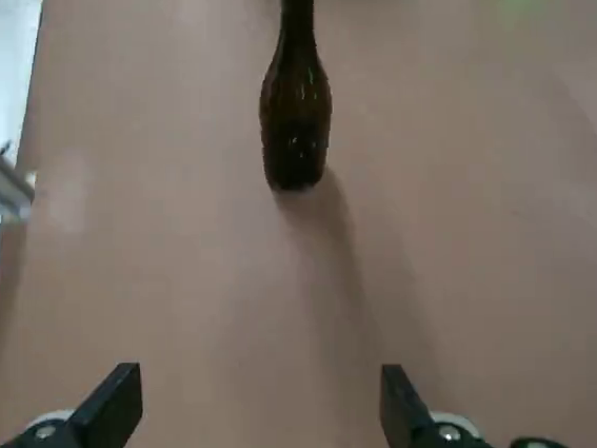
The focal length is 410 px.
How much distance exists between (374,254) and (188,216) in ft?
0.816

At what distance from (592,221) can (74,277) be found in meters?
0.678

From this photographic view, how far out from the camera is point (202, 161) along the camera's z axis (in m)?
0.588

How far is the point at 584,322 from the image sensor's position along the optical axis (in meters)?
0.487

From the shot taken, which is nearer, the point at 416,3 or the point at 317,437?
the point at 317,437

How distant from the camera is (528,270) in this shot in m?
0.517

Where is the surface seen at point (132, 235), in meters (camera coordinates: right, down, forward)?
(-0.218, 0.015, 0.528)

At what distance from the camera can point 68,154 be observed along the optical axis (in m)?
0.589

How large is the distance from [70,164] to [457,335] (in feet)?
1.866

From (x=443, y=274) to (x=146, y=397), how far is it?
14.87 inches

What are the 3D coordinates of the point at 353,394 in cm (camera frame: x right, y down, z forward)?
(6.0, 18.7, 44.3)

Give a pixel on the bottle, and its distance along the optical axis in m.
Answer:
(295, 115), 0.454 m

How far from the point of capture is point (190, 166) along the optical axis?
0.583 metres

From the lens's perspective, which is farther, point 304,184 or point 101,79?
point 101,79

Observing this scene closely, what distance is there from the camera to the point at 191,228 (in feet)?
1.757

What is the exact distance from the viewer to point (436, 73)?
68.0 cm

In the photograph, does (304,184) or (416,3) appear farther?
(416,3)

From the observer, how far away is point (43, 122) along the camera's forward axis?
0.618 metres
